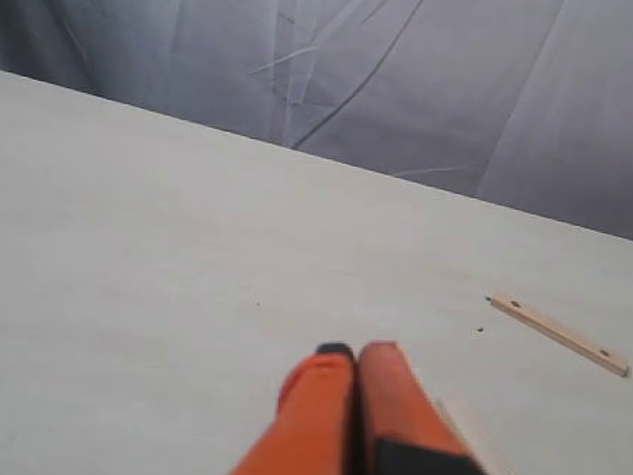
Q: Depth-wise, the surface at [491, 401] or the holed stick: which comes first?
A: the surface at [491, 401]
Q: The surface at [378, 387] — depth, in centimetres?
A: 9.9 cm
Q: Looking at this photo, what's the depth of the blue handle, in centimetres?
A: The camera can't see the blue handle from here.
